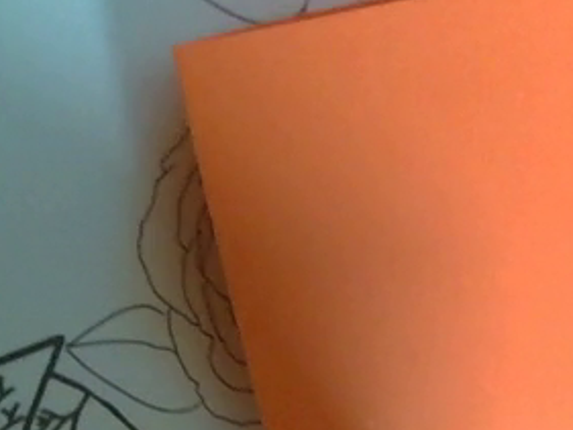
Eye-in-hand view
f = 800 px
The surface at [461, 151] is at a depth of 0.10 meters.
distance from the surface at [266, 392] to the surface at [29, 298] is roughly 0.03 meters
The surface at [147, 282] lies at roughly 0.08 meters from the camera.
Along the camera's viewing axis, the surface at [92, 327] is 0.08 meters out.
